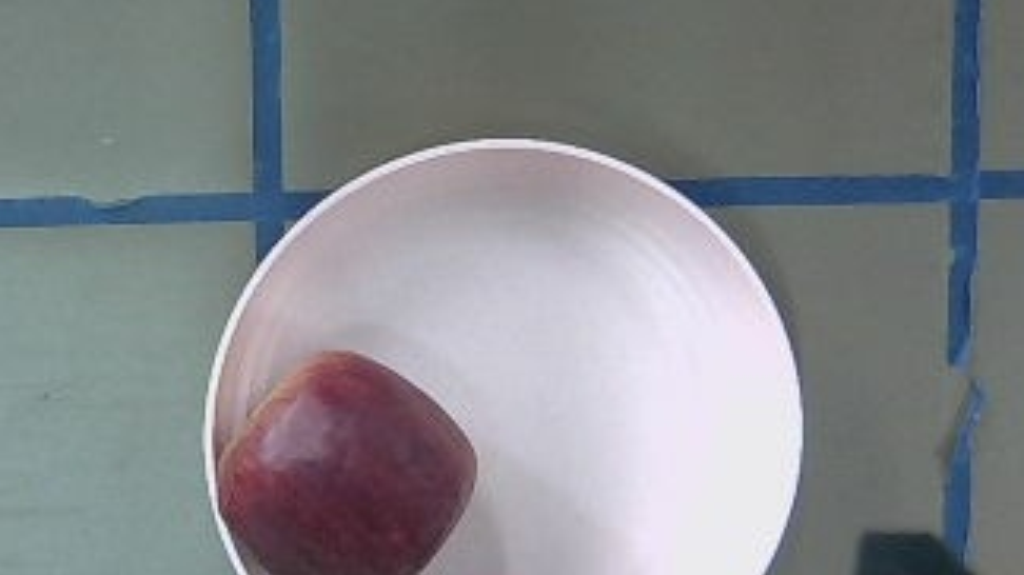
Measure the width of the apple at [346, 478] from the image.
=> Maybe 2.7 inches.
